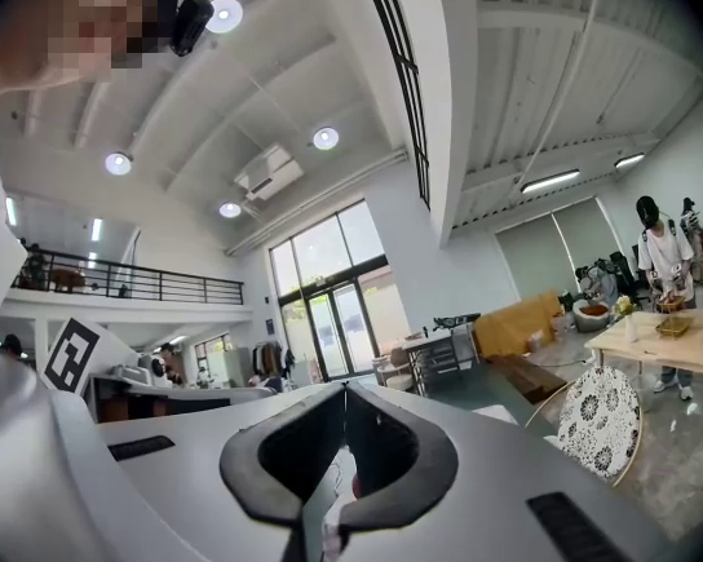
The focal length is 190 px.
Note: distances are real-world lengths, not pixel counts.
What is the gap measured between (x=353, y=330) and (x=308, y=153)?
4.182m

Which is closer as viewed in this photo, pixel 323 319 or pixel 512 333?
pixel 512 333

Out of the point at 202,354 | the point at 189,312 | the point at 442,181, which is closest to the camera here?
the point at 442,181

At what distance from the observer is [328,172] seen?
14.337ft

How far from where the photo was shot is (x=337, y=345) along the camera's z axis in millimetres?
4460

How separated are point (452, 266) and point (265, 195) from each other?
4.564m

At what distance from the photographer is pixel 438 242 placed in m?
3.539

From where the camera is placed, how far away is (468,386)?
6.866ft

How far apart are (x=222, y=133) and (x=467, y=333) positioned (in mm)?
6060

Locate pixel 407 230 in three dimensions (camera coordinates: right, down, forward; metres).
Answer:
(1.172, -1.050, 3.961)

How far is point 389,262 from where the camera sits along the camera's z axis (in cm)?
403.6

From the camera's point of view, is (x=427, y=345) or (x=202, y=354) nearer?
(x=427, y=345)

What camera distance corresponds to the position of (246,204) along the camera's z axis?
447.2cm

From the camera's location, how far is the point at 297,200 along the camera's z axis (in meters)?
4.583

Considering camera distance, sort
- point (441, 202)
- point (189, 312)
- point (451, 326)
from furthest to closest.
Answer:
point (189, 312) > point (451, 326) > point (441, 202)

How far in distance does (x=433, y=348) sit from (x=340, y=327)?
2.389 m

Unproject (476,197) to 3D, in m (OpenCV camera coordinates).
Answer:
(1.859, -1.254, 2.549)

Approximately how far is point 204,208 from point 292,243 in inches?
112.09

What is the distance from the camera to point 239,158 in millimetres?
3696

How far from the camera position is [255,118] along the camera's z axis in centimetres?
285.4

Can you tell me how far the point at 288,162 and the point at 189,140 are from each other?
2193 millimetres

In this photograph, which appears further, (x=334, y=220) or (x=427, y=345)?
(x=334, y=220)

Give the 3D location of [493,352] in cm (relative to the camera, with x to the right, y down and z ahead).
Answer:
(260.5, 127.4, 304.8)
